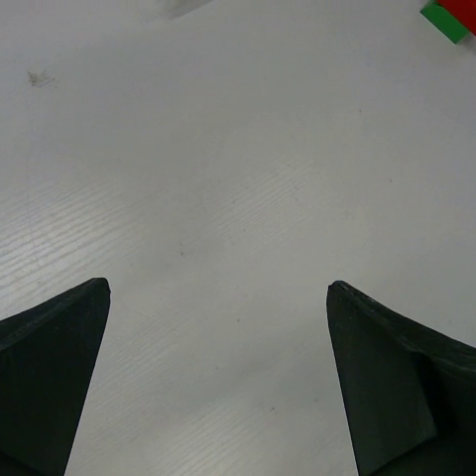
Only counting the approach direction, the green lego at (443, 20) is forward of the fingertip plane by 31 cm.
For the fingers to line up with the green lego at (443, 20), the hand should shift 21 cm to the right.
